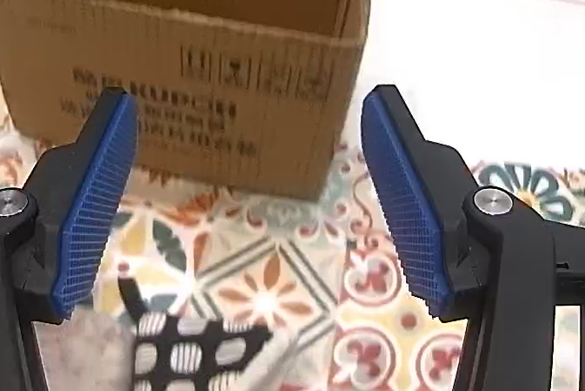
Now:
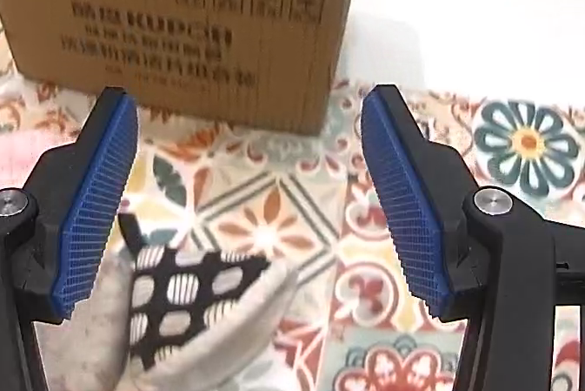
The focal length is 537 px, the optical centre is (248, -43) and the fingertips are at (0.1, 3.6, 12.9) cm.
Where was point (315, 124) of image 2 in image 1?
[314, 191]
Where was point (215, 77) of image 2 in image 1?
[217, 146]
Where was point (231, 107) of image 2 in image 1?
[232, 173]
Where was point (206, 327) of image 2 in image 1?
out of view
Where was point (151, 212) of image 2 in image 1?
[151, 277]
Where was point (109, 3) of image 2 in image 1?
[112, 72]
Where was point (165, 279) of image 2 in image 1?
[168, 347]
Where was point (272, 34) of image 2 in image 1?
[277, 109]
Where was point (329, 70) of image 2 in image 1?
[333, 143]
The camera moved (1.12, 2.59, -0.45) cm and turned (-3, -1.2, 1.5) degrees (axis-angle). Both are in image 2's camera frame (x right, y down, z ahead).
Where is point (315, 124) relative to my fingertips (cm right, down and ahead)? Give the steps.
In image 1: (314, 191)
Lens distortion: too large to triangulate
Depth ≈ 34.3 cm
Right of the camera ≈ 4.4 cm
Down from the camera ≈ 11.1 cm
From the fingertips = (right, down, depth) - fingertips = (4.4, 11.1, 34.3) - (0.1, 3.6, 12.9) = (4.3, 7.5, 21.4) cm
Is that point where the fingertips would close? no
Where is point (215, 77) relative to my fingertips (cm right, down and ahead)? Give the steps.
In image 1: (217, 146)
Lens distortion: too large to triangulate
Depth ≈ 33.0 cm
Right of the camera = (x - centre x) * depth / focal length = (215 - 248) * 33.0 / 537 = -2.0 cm
Down from the camera = (y - centre y) * depth / focal length = (77 - (-43)) * 33.0 / 537 = 7.4 cm
From the fingertips = (right, down, depth) - fingertips = (-2.0, 7.4, 33.0) - (0.1, 3.6, 12.9) = (-2.1, 3.8, 20.1) cm
Is that point where the fingertips would close? no
